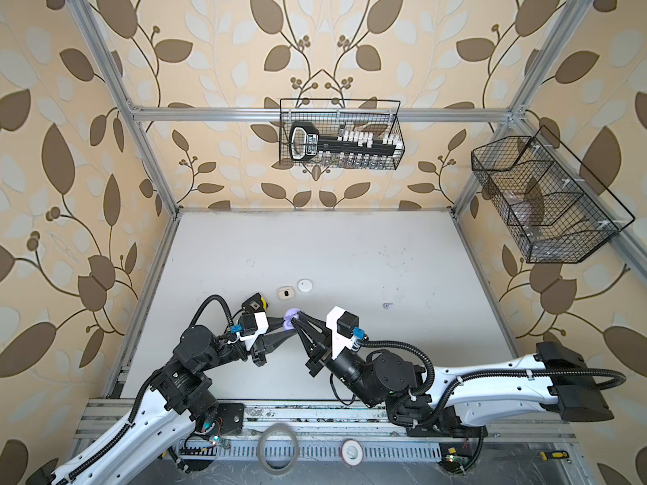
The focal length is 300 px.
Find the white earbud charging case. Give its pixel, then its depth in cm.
(305, 285), 98.4 cm
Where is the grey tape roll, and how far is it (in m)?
(273, 427), 0.705 m
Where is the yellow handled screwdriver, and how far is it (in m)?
(544, 456), 0.694 m
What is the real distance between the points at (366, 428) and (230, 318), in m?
0.48
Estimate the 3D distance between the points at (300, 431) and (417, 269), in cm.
63.3
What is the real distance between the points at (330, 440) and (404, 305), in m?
0.45
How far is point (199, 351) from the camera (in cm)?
51.1
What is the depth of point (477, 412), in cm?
58.9
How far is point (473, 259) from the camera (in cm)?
112.8
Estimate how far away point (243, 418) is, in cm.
75.9
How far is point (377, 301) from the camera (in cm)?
97.2
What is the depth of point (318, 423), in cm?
75.9
